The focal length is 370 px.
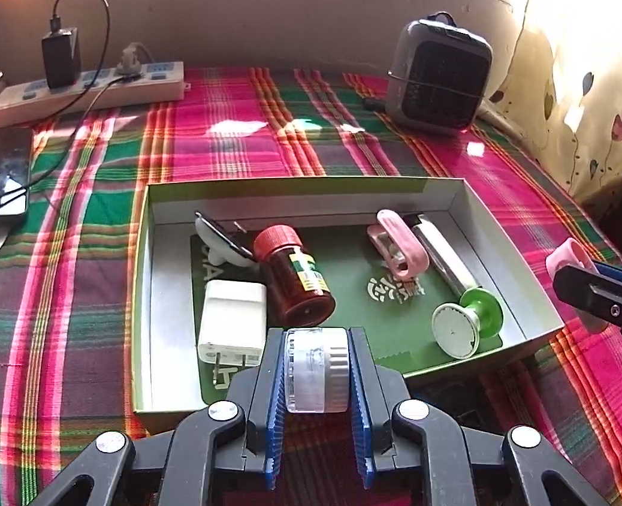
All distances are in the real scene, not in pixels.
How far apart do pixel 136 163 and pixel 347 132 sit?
0.213 metres

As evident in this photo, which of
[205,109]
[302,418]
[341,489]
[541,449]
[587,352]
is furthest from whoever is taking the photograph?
[205,109]

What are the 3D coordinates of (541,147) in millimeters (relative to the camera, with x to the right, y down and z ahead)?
(415, -187, 553)

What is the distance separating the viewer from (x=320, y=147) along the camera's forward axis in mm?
348

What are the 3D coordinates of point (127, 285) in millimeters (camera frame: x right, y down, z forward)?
(-111, 20, 204)

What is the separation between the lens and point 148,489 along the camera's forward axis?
2.42 inches

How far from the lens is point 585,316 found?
156 mm

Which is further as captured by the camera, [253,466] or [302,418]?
[302,418]

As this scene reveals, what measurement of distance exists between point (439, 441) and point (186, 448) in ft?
0.168

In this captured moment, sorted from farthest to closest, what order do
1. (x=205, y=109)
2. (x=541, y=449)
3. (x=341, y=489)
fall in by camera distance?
(x=205, y=109)
(x=341, y=489)
(x=541, y=449)

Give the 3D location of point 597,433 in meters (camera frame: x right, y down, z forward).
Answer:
(0.195, 0.126, 0.173)

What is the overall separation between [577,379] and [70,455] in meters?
0.315

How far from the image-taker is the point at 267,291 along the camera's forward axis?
0.198 meters

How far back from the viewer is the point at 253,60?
504 mm

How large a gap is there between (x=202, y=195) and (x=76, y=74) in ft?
0.963

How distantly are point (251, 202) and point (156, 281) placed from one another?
8.3 centimetres

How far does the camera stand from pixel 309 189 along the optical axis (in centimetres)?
25.1

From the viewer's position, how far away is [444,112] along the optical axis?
39.3 cm

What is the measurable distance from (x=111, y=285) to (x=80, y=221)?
0.065 meters

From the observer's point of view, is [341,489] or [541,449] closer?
[541,449]

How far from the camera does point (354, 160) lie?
13.50 inches

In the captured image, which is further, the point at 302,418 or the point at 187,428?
the point at 302,418

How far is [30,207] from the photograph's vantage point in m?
0.230
